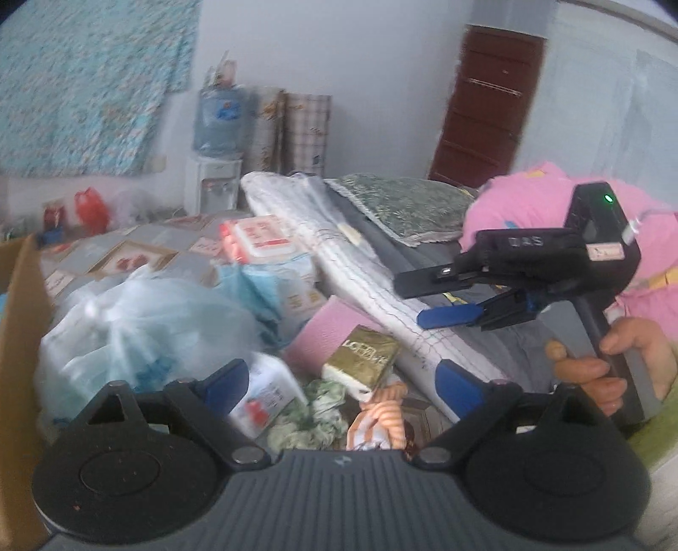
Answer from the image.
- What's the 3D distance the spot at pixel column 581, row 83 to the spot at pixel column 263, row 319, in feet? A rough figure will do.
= 10
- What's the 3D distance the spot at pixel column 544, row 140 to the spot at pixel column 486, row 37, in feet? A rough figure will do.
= 4
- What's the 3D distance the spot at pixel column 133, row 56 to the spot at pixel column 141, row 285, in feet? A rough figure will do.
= 6
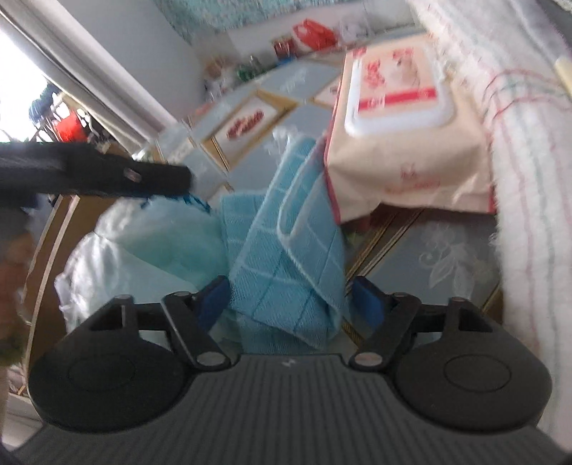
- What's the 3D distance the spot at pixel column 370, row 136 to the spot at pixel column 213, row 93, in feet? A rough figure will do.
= 6
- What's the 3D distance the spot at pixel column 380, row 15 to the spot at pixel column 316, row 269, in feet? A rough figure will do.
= 5
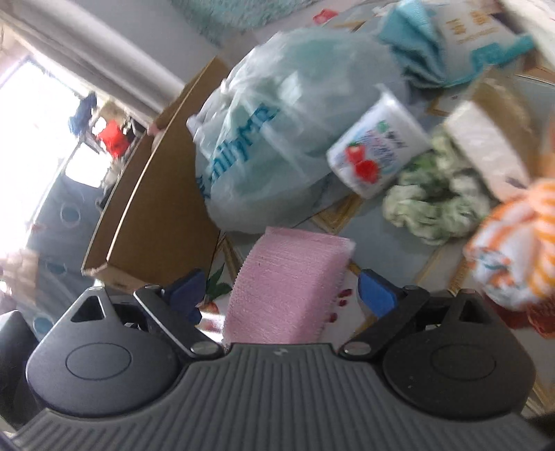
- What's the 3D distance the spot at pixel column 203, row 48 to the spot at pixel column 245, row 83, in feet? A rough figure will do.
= 6
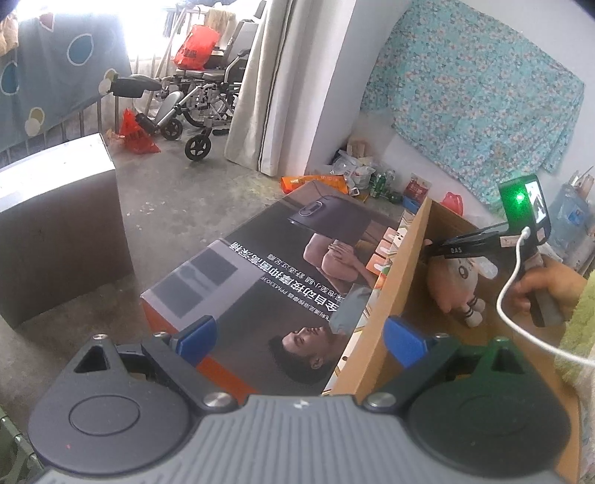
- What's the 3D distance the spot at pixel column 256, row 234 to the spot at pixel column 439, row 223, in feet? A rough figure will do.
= 1
